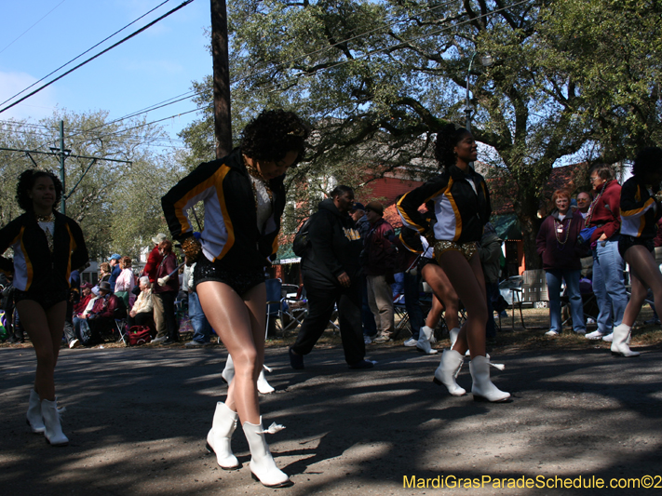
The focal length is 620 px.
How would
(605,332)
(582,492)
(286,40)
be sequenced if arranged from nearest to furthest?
(582,492) → (605,332) → (286,40)

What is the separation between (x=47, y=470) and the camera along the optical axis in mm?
3411

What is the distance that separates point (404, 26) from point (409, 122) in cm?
314

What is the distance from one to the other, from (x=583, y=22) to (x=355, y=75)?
23.1 feet

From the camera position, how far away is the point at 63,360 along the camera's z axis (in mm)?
9535

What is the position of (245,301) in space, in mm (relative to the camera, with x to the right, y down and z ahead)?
(-458, 284, 3333)

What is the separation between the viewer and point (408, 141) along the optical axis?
21941mm

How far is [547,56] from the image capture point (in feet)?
52.0

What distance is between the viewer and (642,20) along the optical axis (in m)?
13.8

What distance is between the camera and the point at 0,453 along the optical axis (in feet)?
12.5

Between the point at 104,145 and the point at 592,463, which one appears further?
the point at 104,145

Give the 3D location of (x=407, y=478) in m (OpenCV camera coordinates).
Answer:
(0.36, 1.09, 2.94)

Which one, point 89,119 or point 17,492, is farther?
point 89,119

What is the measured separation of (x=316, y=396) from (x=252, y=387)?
6.62 feet

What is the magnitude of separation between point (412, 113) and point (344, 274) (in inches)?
599

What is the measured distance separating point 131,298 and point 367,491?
11.4m

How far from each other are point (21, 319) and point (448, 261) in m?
2.90

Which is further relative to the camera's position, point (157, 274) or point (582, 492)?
point (157, 274)

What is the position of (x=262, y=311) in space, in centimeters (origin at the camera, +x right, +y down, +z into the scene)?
(-37, 34, 339)

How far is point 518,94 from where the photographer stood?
57.3 feet

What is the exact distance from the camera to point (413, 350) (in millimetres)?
8265

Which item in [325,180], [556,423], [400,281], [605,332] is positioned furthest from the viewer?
[325,180]

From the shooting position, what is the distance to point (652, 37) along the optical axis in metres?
13.9
